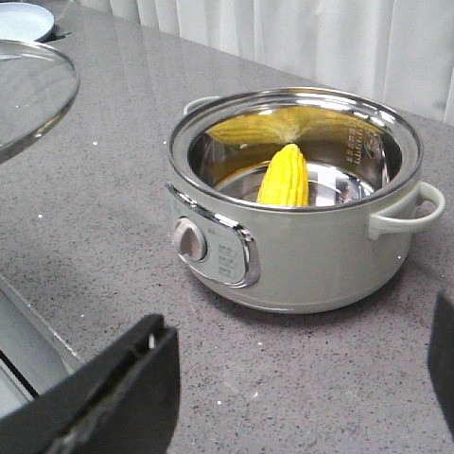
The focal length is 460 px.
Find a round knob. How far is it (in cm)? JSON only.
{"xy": [188, 240], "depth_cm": 39.2}
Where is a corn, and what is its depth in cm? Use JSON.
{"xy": [283, 186], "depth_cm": 44.6}
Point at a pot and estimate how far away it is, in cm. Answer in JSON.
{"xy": [321, 255], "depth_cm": 37.2}
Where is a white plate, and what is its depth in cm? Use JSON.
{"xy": [16, 21], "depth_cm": 112.6}
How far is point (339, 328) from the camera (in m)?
0.428
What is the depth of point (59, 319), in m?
0.435
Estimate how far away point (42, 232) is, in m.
0.536
